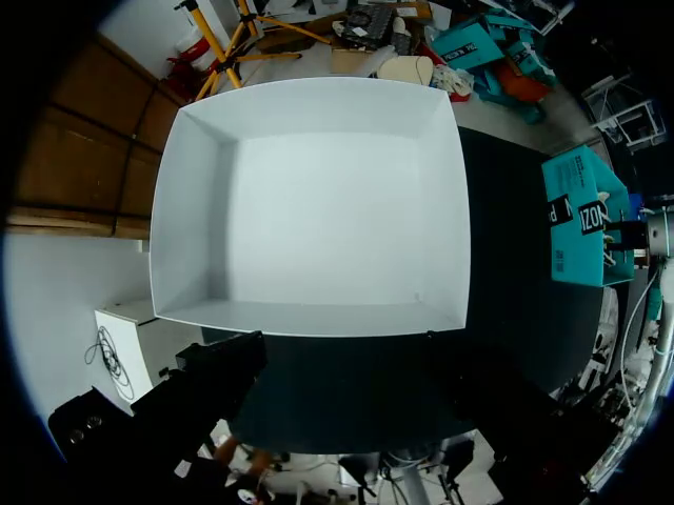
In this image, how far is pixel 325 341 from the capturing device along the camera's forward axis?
1.135 feet

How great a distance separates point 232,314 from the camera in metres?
0.257

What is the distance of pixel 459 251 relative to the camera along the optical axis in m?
0.219

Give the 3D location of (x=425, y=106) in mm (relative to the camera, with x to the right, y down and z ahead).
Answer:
(115, -210, 240)

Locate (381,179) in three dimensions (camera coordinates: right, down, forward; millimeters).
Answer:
(63, -128, 342)

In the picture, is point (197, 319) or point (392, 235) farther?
point (392, 235)

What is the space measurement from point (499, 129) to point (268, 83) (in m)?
1.668

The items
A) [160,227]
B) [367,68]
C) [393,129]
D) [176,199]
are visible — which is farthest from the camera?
[367,68]

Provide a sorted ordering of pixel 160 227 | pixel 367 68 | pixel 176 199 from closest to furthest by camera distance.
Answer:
pixel 160 227 < pixel 176 199 < pixel 367 68

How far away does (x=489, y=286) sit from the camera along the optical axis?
1.140 ft

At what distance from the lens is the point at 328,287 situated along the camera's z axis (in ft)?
1.128

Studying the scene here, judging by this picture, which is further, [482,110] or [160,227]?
[482,110]

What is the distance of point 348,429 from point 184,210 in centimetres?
49.0

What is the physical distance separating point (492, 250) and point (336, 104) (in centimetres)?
36.1

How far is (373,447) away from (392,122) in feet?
2.067

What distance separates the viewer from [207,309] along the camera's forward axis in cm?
26.4

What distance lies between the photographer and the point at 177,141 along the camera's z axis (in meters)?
0.217

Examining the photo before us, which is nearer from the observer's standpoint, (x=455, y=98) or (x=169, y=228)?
(x=169, y=228)

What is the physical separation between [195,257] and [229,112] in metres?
0.233

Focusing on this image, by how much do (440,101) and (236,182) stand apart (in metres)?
0.345

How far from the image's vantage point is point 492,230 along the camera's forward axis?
1.137ft

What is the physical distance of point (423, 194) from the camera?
0.328m

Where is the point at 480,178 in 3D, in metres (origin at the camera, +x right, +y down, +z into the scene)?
(0.263, -0.152, 0.346)
